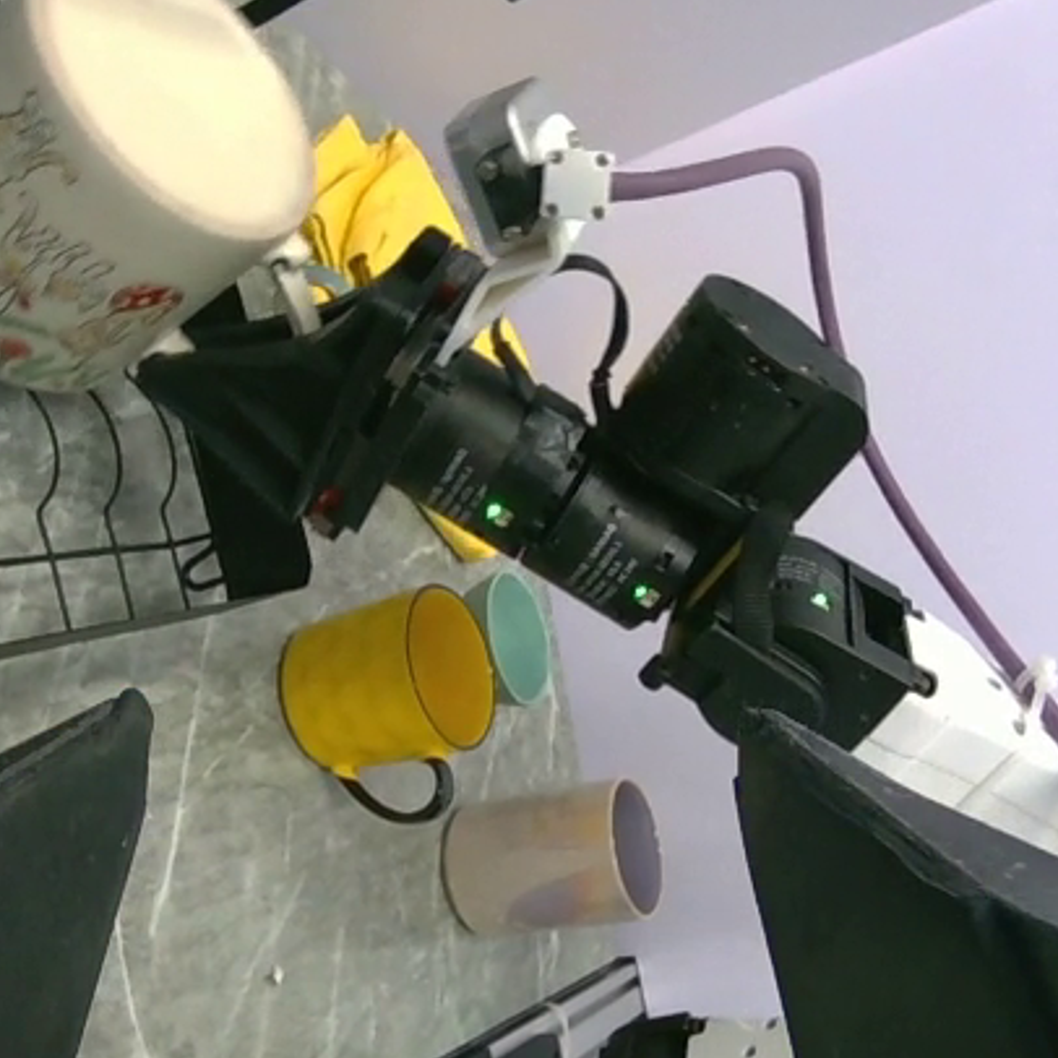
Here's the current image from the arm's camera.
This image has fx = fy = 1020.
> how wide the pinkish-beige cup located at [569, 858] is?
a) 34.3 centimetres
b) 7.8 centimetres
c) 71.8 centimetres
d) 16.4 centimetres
b
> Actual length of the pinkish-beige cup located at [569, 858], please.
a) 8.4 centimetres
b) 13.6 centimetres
b
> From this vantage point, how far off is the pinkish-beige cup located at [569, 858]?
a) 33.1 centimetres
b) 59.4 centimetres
b
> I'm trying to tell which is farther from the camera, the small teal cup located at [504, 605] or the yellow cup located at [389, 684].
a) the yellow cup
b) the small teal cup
b
